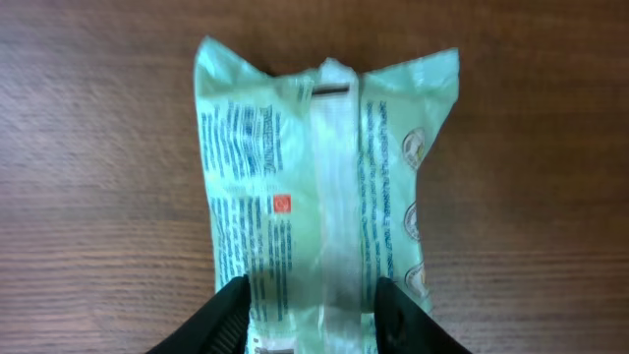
How far off are the gripper fingertips from the crinkled mint-green packet (mm)? Use a full sentence. Answer: The distance from the fingertips to the crinkled mint-green packet is 47 mm.
